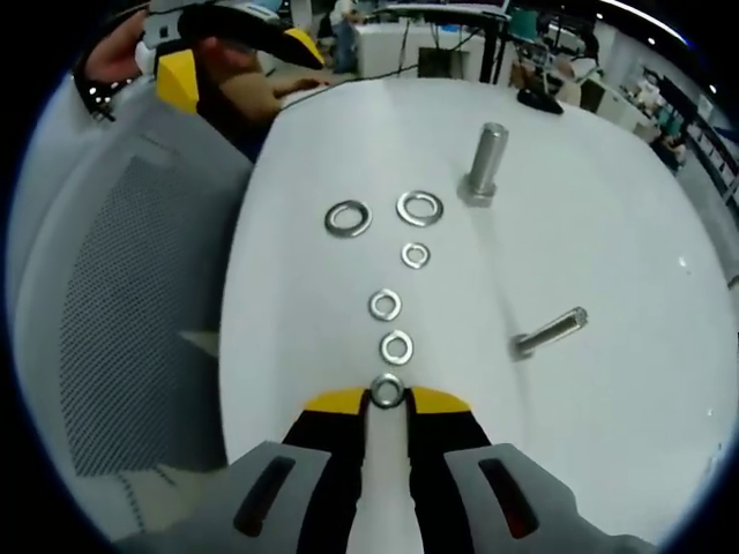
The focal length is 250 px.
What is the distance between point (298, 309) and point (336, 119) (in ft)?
0.836

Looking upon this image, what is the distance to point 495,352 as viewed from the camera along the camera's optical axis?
12.8 centimetres

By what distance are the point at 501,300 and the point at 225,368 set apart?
186mm

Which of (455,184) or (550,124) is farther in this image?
(550,124)

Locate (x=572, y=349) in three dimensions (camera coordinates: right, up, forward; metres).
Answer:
(0.131, -0.045, 0.121)

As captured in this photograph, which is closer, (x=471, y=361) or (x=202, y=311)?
(x=471, y=361)

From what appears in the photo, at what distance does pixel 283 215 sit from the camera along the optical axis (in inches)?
7.41

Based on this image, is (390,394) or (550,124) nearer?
(390,394)

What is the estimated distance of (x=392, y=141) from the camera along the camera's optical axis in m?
0.227

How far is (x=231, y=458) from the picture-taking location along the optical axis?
0.105 metres

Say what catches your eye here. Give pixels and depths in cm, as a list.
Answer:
- small washer (387, 394): 12.3 cm
- small bolt (553, 330): 8.9 cm

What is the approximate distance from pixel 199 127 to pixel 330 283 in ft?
0.729

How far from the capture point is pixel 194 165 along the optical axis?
0.176m

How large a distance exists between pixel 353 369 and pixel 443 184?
16.2cm

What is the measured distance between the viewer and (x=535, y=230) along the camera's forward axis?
165mm

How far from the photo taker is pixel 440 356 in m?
0.130

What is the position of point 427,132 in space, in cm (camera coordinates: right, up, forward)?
(5.7, 16.8, 23.4)

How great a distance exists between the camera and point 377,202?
0.186 metres
